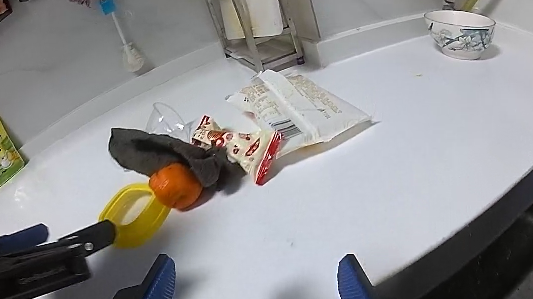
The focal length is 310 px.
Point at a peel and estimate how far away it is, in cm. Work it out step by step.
Position in the image: (176, 184)
Edge pixels: (155, 198), (195, 176)
Apparent size = sqrt((195 - 155)^2 + (198 - 176)^2) = 46 px
Physical size ≈ 3.9 cm
Depth = focal length * physical size / apparent size = 310 * 3.9 / 46 = 26.3 cm
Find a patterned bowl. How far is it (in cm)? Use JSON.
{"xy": [458, 35], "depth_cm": 31.0}
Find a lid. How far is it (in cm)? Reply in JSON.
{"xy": [132, 217], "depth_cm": 27.1}
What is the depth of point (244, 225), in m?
0.23
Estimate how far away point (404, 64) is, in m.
0.37
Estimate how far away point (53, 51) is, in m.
0.49
